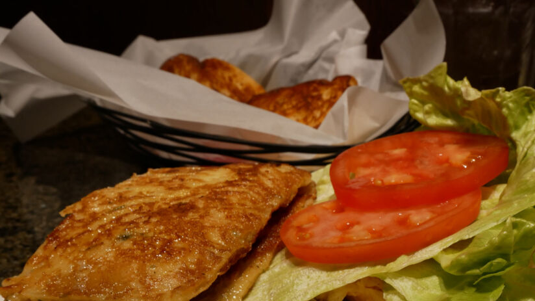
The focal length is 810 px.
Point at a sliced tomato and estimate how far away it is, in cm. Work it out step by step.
Pixel: (373, 230)
Opposite edges: (283, 240), (478, 214)
Span in pixels = sqrt((478 - 283)^2 + (240 - 214)^2) = 197 px
Physical span: about 8.2 cm
Distance = focal length * physical span / span in pixels = 810 * 8.2 / 197 = 33.7 cm
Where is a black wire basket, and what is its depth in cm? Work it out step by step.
Pixel: (223, 147)
Opposite edges: (91, 106), (415, 128)
Span in pixels = sqrt((415 - 91)^2 + (128 - 106)^2) = 325 px
Physical span: about 19.3 cm
Distance = focal length * physical span / span in pixels = 810 * 19.3 / 325 = 48.1 cm
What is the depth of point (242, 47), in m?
0.640
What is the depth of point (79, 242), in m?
0.338
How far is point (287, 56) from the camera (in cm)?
62.4
